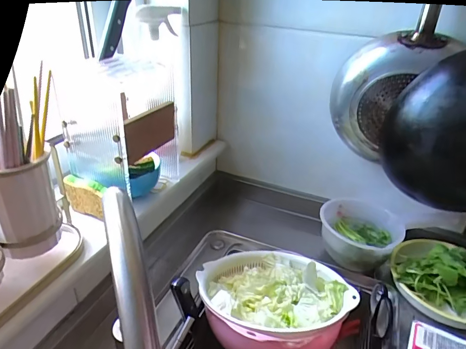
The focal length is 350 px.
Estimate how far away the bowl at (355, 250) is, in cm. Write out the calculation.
Edge pixels: (321, 235), (405, 235)
Actual span ≈ 16.8 cm
Apparent span = 405 - 321 = 84 px
Distance = focal length × actual span / apparent span = 350 × 16.8 / 84 = 70.0 cm
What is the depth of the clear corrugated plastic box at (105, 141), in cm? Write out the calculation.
Edge pixels: (130, 55), (131, 196)
Actual span ≈ 23.6 cm
Apparent span = √((131 - 130)² + (196 - 55)²) = 141 px
Distance = focal length × actual span / apparent span = 350 × 23.6 / 141 = 58.6 cm
